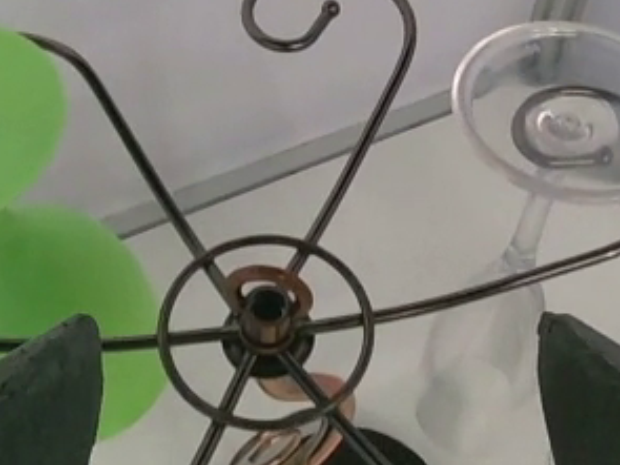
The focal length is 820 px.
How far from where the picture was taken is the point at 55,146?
22.1cm

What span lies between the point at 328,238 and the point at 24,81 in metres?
0.41

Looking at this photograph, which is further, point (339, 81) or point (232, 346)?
point (339, 81)

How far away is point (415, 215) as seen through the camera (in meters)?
0.65

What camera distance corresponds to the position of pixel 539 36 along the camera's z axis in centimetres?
25.2

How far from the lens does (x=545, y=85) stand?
244 mm

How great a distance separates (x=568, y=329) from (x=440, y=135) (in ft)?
1.89

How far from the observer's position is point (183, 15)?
0.54 m

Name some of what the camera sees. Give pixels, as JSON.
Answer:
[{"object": "wine glass rack", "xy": [265, 304]}, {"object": "clear glass", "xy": [574, 116]}]

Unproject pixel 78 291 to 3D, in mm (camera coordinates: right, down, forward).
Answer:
(-83, 21, 294)

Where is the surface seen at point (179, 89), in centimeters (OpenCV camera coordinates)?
(-9.2, -10.1, 58.3)

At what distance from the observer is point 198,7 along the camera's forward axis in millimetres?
536

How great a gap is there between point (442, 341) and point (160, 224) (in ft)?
0.77

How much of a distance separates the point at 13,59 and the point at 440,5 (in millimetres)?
475

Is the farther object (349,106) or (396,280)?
(349,106)

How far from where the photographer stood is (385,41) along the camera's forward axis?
2.131ft

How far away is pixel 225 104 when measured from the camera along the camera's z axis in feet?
2.02

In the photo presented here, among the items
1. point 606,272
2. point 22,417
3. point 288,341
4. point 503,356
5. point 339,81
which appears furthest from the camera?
point 339,81
